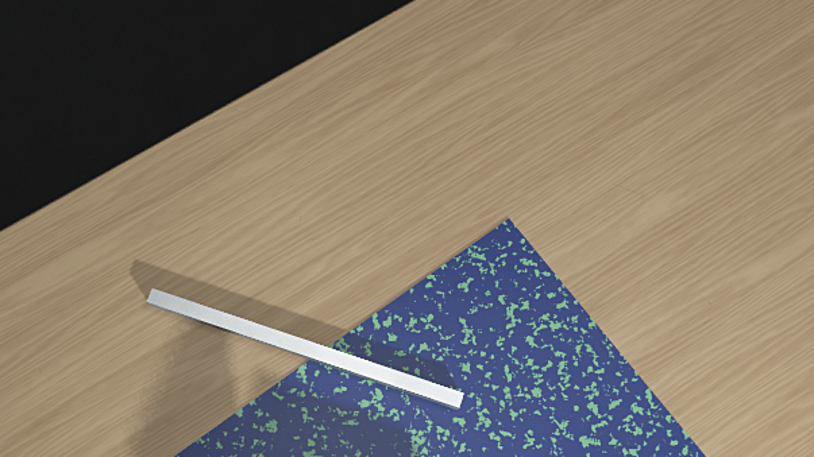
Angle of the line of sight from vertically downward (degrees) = 19°
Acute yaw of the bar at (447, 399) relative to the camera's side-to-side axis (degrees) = 18°
